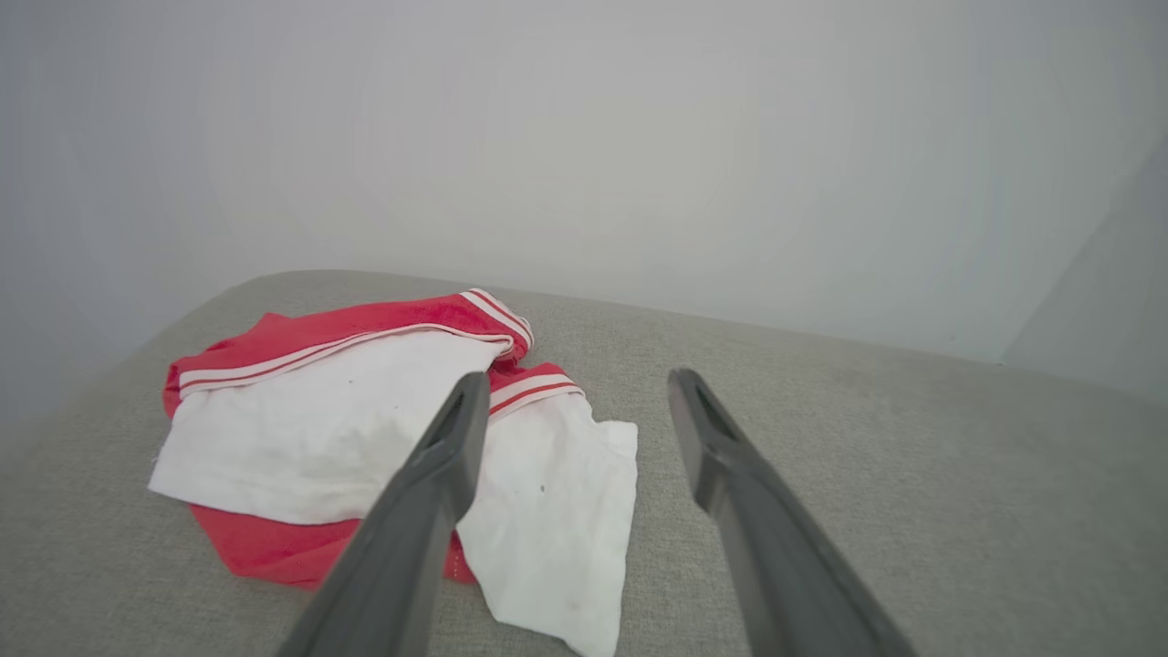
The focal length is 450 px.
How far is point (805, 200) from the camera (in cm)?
57.0
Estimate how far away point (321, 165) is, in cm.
54.8
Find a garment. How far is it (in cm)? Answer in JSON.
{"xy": [302, 404], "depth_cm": 21.4}
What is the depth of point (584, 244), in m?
0.60
